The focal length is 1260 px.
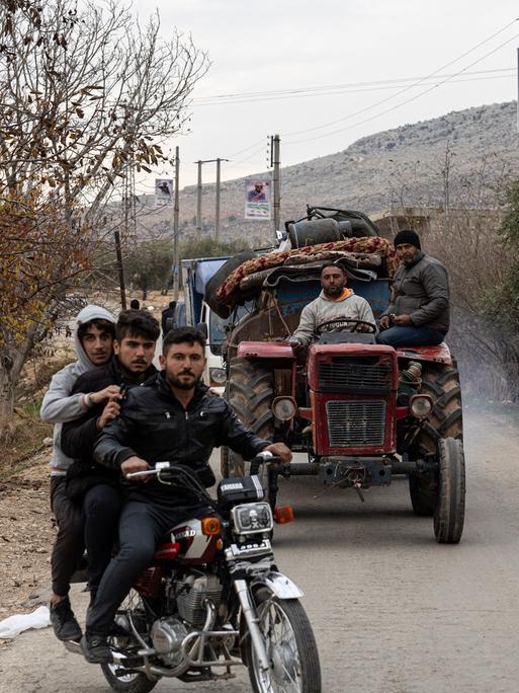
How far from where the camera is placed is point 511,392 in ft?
78.1

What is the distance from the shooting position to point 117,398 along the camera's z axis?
6.02m

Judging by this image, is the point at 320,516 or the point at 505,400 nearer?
the point at 320,516

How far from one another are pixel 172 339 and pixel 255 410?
5.25 meters

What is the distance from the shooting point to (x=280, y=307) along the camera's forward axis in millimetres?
12820

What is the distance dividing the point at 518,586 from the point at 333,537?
96.5 inches

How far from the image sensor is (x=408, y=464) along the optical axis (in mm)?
10781

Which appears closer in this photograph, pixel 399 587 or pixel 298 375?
pixel 399 587

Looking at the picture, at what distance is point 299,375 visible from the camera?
1155 centimetres

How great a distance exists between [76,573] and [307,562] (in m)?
3.60

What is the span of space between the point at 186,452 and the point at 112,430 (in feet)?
1.20

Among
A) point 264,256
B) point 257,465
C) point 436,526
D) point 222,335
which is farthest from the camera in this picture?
point 222,335

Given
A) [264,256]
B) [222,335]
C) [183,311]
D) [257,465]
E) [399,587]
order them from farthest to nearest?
[183,311] > [222,335] > [264,256] > [399,587] > [257,465]

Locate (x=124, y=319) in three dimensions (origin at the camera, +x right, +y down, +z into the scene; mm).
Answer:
(-671, -134, 6281)

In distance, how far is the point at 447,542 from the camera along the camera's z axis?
10430mm

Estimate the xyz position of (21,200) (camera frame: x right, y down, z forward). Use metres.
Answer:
(-2.82, -1.73, 14.92)

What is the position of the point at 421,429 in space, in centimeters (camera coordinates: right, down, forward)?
(143, 73, 1112)

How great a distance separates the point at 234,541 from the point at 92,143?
24.8ft

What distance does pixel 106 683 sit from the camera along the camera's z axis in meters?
6.62

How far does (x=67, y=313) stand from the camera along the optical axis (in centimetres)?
2089

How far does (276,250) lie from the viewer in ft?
52.3

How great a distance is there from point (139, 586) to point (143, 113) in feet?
56.7

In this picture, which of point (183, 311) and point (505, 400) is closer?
point (505, 400)
